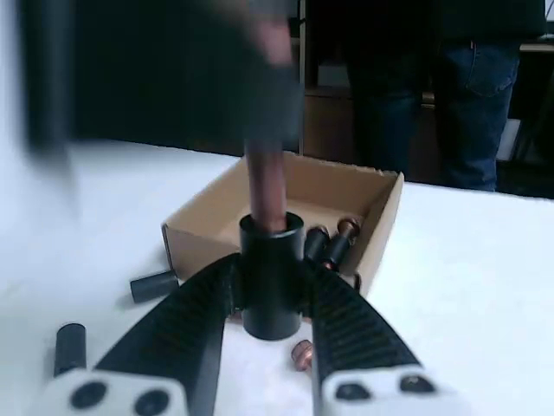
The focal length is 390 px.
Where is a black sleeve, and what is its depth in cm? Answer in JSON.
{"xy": [273, 276], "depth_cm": 12.3}
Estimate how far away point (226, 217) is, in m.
0.371
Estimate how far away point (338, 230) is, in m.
0.351
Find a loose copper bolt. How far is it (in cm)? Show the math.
Location: (303, 353)
Endpoints: (302, 341), (302, 370)
Size in pixels = 370 - 341 = 29 px
Real size ≈ 1.7 cm
Depth = focal length × real size / size in pixels = 390 × 1.7 / 29 = 22.9 cm
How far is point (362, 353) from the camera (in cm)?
8.9
